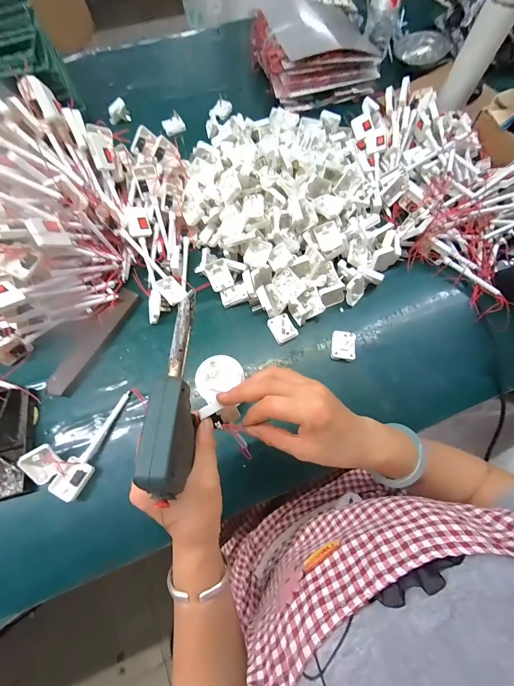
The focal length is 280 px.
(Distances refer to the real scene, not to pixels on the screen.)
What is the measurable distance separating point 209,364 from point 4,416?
31.0 centimetres

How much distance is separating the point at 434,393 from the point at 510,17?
689 millimetres

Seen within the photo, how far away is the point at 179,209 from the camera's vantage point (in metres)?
0.511

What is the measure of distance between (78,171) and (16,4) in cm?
35.3

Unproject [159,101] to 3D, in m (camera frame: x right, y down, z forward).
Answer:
(-0.264, -0.657, 0.765)

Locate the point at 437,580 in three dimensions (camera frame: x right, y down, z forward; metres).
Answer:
(0.128, 0.168, 0.199)

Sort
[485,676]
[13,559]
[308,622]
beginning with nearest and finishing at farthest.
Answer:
1. [485,676]
2. [308,622]
3. [13,559]

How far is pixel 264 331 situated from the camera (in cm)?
48.4

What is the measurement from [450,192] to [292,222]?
12.55 inches

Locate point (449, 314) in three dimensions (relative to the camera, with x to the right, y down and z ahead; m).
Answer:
(0.336, -0.050, 0.491)

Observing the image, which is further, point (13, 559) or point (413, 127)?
point (413, 127)

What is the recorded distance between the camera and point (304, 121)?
613mm

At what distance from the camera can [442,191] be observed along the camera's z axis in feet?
1.759

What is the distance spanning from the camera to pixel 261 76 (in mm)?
767

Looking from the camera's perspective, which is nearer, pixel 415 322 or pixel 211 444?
pixel 211 444

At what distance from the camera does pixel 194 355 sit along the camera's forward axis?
0.479 metres

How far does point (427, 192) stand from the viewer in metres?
0.549

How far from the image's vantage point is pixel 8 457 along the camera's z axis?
0.403 metres

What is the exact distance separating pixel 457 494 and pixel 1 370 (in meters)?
0.673

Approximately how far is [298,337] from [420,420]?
0.732 feet

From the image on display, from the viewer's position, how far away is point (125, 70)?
749 mm

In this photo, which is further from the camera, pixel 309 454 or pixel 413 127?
pixel 413 127

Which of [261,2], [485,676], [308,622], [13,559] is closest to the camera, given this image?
[485,676]
